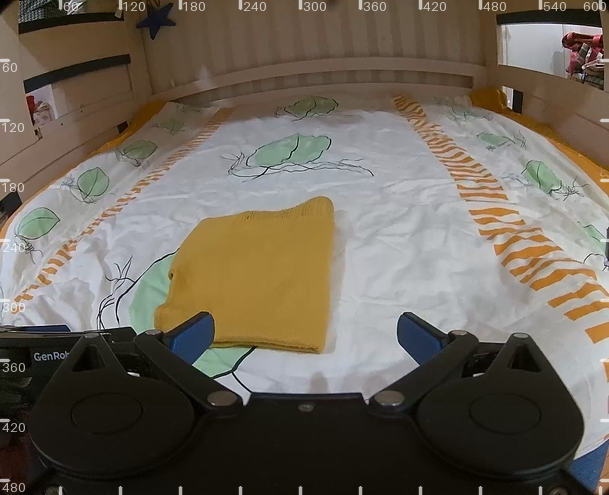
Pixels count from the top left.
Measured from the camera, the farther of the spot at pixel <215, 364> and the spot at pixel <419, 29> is the spot at pixel <419, 29>.
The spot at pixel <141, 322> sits 30.3 centimetres from the camera.
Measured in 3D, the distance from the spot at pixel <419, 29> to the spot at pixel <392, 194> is 119.8 centimetres.
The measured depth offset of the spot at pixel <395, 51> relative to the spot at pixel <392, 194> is 63.5 centimetres.
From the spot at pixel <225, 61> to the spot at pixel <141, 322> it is 144.6 centimetres.
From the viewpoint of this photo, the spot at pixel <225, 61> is 121.9 centimetres away.
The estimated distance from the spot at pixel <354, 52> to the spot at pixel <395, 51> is 20.5 centimetres.
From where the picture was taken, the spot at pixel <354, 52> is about 114.3 centimetres away.
